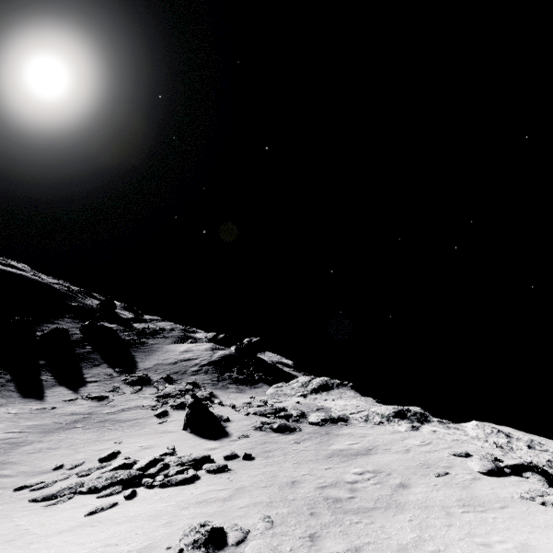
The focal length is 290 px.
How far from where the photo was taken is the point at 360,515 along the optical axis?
30.2 feet

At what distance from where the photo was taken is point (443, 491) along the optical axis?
11.0 m

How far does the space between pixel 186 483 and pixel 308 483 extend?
198 inches

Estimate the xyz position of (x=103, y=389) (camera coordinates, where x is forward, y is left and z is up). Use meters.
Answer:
(29.63, 17.39, -11.68)

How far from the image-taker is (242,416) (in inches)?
912

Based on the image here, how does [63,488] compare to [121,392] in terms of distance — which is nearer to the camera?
[63,488]

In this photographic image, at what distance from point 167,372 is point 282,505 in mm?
29557

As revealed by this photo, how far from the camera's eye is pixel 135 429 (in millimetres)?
21179

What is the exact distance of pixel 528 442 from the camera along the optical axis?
1724 cm

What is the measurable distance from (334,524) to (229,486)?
15.2 ft

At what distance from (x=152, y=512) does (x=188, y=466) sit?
3.82 metres

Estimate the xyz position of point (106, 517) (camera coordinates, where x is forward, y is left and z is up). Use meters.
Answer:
(9.60, 5.54, -7.95)

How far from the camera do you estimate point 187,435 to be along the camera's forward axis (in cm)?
1922

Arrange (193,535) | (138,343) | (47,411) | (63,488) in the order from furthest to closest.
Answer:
1. (138,343)
2. (47,411)
3. (63,488)
4. (193,535)

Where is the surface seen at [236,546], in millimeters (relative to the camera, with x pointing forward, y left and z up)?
(7432, 1022, -6875)

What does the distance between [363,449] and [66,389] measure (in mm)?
28147

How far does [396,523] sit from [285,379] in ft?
99.1

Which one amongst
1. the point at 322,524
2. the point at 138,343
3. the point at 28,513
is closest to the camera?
the point at 322,524

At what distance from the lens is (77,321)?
163 feet

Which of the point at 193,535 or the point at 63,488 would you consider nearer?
the point at 193,535

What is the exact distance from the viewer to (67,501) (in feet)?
37.3

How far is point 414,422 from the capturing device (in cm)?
2118
